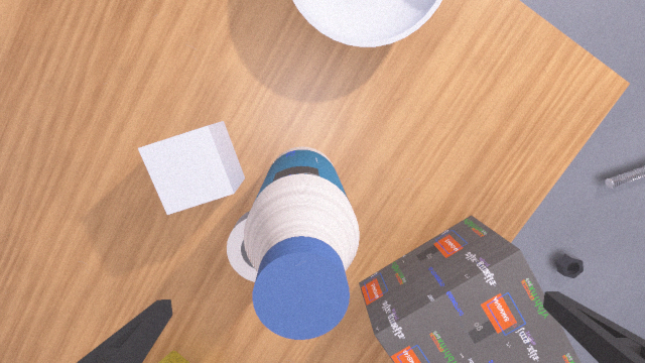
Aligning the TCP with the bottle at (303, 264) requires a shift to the left.
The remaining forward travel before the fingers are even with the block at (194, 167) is 12cm.
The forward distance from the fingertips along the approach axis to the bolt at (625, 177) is 17cm.
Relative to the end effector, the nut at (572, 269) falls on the right.
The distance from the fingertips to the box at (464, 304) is 14cm.
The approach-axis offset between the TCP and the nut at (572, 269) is 17cm.
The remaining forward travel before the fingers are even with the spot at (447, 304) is 10cm.
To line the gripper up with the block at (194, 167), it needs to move 9cm left.
